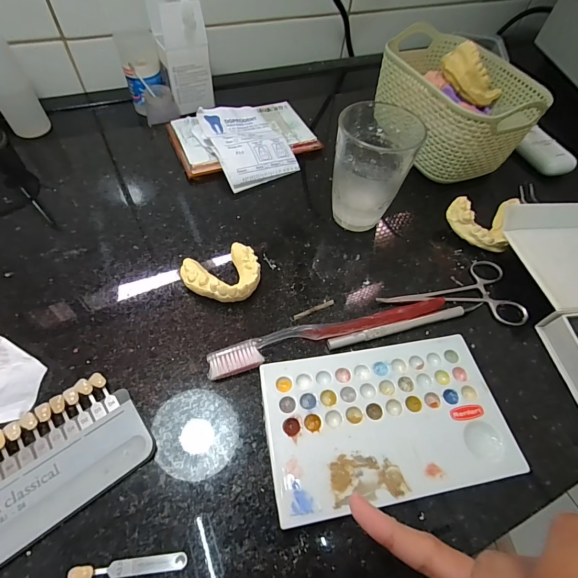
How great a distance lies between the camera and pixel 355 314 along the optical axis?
0.899ft

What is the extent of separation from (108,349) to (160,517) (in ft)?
0.378

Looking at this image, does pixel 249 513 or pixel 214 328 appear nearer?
pixel 249 513

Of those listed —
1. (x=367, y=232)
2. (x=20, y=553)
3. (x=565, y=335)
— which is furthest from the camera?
(x=367, y=232)

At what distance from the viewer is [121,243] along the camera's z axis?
0.981 ft

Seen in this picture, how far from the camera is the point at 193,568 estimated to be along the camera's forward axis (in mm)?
179

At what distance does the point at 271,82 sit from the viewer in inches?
20.80

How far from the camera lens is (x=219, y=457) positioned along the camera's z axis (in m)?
0.210

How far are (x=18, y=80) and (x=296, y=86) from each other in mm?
362

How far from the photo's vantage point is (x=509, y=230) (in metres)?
0.308

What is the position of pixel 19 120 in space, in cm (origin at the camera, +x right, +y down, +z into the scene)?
(-30.4, -19.0, 38.5)

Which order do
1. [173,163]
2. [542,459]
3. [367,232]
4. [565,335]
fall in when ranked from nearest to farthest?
[542,459] → [565,335] → [367,232] → [173,163]

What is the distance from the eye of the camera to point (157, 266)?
288 millimetres

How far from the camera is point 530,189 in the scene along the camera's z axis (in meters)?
0.362

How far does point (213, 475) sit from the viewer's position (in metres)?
0.205

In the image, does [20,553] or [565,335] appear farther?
[565,335]

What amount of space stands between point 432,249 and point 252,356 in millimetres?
198

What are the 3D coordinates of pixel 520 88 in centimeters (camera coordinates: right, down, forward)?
(24.3, -21.0, 35.6)

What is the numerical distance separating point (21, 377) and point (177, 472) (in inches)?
4.85

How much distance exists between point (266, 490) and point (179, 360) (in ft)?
0.339

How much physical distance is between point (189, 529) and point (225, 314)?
0.137 meters

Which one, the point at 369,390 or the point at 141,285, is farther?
the point at 141,285

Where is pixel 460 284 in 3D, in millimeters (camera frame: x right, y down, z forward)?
(151, -4, 298)
